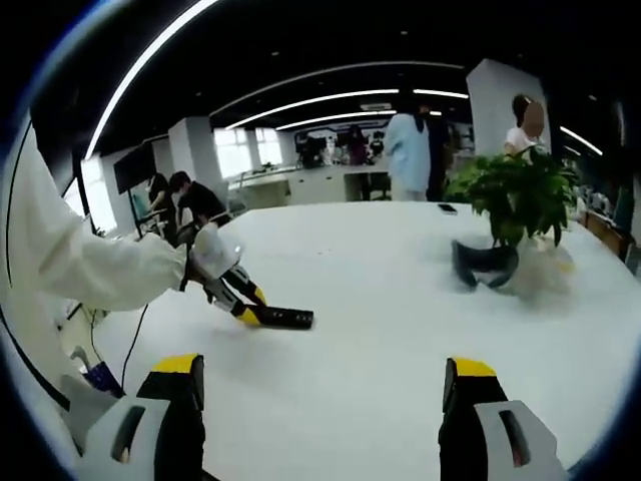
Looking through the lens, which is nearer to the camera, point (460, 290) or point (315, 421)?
point (315, 421)

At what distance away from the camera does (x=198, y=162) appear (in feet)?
10.480

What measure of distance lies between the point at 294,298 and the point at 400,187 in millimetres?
1509

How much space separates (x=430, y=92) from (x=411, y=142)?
9.164ft

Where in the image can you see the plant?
(513, 200)

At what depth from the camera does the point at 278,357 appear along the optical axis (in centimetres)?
31.7

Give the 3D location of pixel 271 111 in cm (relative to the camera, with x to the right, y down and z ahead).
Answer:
(-110.2, -317.2, 374.8)

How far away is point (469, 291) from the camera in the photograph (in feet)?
1.236

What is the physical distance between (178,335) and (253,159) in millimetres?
4896

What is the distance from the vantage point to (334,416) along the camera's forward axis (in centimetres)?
21.7

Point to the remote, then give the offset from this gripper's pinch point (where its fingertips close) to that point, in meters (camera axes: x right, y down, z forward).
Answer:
[285, 318], offset (-0.078, 0.057, 0.244)

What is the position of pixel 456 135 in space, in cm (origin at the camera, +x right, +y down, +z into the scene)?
(243.5, -219.9, 281.2)

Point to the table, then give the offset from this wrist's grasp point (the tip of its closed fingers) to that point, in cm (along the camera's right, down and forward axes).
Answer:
(381,331), offset (9.0, 7.3, 21.1)

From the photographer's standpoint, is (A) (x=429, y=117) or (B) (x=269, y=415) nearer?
(B) (x=269, y=415)

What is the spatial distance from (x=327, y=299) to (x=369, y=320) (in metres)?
0.107

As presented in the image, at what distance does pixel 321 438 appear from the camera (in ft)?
0.620

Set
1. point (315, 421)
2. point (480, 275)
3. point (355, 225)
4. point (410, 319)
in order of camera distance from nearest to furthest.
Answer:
point (315, 421) → point (410, 319) → point (480, 275) → point (355, 225)

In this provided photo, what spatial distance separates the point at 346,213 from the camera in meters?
0.926

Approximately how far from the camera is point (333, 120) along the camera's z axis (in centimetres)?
395.6

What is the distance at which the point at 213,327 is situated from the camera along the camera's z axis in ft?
1.287
